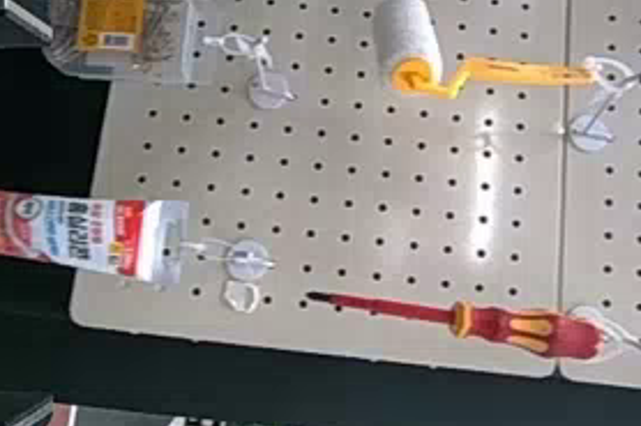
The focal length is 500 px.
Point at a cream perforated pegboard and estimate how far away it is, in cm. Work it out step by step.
Location: (390, 189)
Edges: (104, 132), (562, 161)
Apparent span = √((562 - 104)² + (161 - 132)²) = 459 px
True span ≈ 39.9 cm
Depth = focal length · true span / apparent span = 500 · 39.9 / 459 = 43.5 cm
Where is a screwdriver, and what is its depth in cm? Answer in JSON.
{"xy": [556, 337], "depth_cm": 32.6}
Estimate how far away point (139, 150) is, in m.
0.426
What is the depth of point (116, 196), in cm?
42.0
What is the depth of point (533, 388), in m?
0.441
